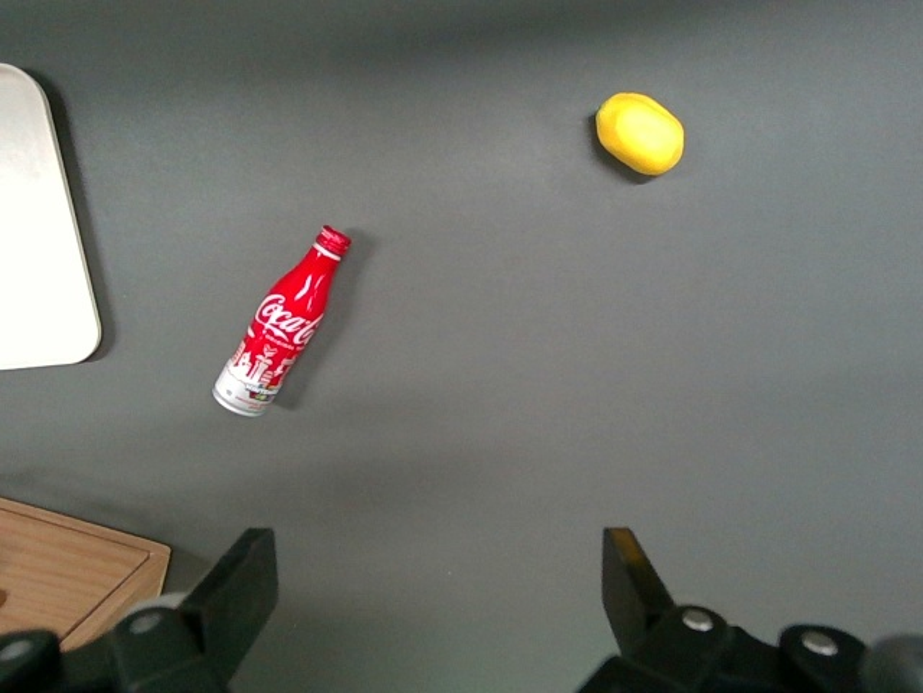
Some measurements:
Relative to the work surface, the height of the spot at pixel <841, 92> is 0 cm.
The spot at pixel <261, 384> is 4 cm above the work surface.
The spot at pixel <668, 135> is 4 cm above the work surface.
